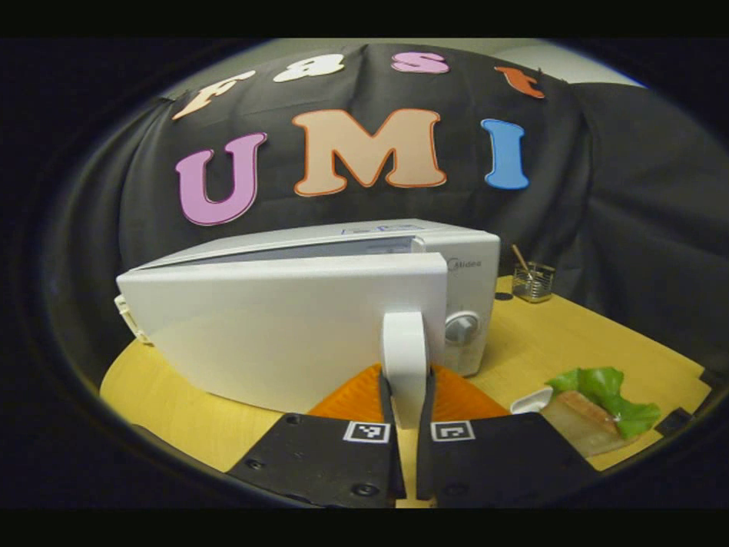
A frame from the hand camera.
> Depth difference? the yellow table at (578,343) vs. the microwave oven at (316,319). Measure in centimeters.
14.2
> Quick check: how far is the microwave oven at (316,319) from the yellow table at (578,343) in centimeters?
45.4
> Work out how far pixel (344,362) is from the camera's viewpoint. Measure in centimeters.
17.4
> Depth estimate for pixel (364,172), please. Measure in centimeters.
52.4
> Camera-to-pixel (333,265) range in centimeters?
15.1
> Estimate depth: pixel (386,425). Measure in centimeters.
7.3
